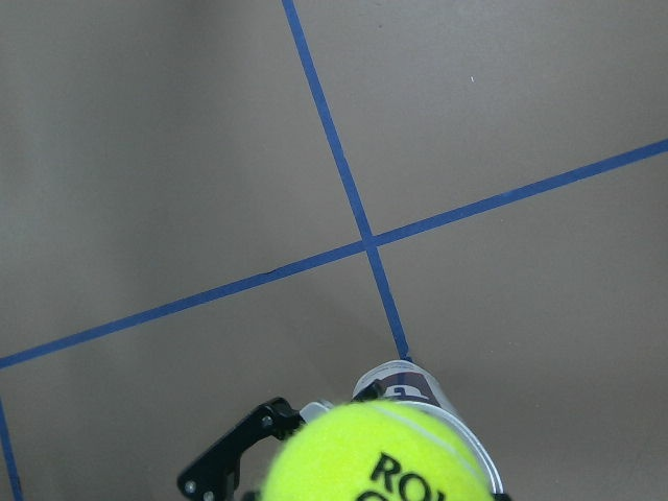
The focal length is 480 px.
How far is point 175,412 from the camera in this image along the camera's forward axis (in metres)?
0.449

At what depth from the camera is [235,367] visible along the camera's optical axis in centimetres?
44.3

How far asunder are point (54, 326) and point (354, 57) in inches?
15.21

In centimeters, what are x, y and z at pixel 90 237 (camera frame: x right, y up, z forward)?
(-23.8, 1.1, 47.0)

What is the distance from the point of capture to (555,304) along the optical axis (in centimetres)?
40.7

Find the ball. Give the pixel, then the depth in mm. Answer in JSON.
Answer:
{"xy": [376, 459], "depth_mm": 127}

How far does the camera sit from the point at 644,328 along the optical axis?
1.299 feet

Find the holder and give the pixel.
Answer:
[402,386]

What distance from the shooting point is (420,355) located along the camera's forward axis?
0.421m

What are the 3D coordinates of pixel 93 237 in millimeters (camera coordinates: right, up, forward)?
(-235, 11, 469)

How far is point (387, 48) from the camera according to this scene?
1.438 feet

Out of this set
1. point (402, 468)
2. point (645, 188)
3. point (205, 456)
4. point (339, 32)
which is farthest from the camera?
point (339, 32)

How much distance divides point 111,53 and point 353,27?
0.241 m

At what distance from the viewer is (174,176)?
461 millimetres

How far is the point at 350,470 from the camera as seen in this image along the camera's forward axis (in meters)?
0.125

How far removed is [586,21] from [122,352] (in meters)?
0.515

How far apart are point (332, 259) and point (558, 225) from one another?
0.645ft

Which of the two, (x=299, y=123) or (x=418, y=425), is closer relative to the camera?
(x=418, y=425)

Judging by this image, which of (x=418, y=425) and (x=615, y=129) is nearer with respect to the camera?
(x=418, y=425)
